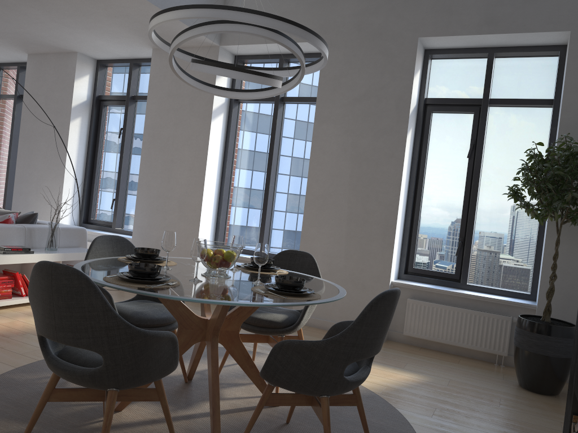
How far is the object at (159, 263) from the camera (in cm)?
312.7
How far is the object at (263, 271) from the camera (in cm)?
333.9
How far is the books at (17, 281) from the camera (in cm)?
476.4
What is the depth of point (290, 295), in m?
2.552
